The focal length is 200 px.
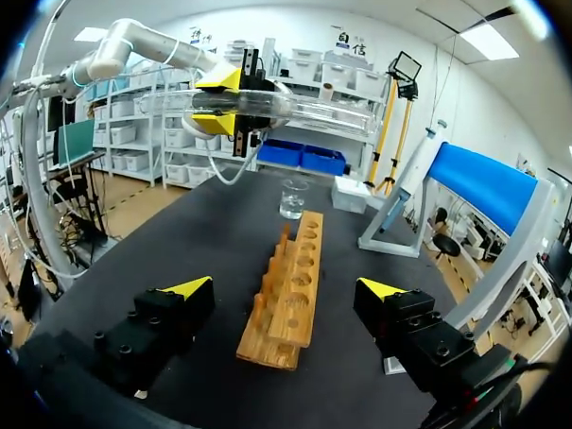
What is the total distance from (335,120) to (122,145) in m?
3.278

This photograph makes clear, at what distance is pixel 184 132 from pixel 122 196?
116.3 cm

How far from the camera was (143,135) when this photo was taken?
2433 millimetres

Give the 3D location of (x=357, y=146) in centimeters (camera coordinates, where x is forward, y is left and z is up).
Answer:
(217.7, -85.7, 80.3)

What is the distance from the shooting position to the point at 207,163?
219.9 cm

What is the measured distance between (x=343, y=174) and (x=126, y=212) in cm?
234.2

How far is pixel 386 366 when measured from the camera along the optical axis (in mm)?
172

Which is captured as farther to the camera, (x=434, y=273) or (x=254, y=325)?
(x=434, y=273)

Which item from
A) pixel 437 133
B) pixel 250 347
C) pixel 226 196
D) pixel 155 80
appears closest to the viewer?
pixel 250 347

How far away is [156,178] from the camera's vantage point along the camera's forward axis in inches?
97.69

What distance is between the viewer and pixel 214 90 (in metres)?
0.124

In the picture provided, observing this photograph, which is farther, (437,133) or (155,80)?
(155,80)

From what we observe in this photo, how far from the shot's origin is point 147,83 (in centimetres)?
164.6

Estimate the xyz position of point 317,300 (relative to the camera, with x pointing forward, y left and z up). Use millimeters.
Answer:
(278, -47, -130)

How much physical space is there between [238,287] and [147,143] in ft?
9.572

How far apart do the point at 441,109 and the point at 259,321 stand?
2.965 m

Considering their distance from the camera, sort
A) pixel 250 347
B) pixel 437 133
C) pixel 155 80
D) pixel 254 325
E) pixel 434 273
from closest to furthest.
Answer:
pixel 250 347
pixel 254 325
pixel 437 133
pixel 434 273
pixel 155 80

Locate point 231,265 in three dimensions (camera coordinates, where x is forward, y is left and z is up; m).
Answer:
(0.318, 0.092, -0.086)

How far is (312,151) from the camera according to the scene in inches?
86.21

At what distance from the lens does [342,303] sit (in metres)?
0.276

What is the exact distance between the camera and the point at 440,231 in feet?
5.835

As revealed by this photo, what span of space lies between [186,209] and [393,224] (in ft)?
1.931

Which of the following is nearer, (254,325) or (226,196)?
(254,325)
